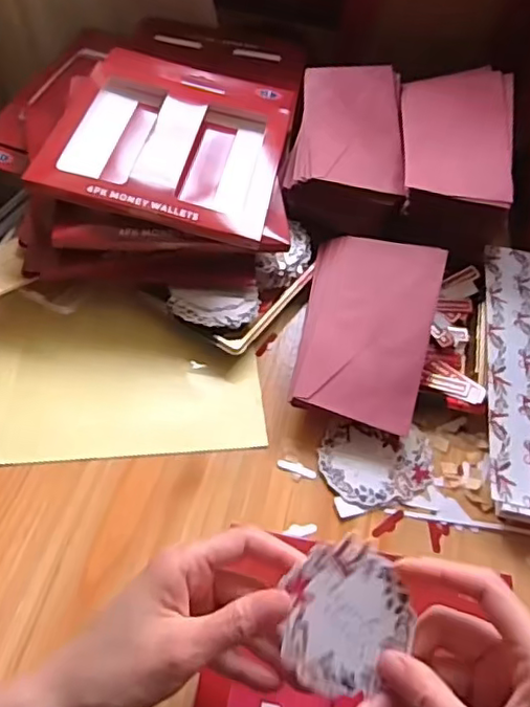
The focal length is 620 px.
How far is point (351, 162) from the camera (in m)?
0.604
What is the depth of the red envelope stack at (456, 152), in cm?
61.1
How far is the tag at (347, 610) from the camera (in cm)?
31.8
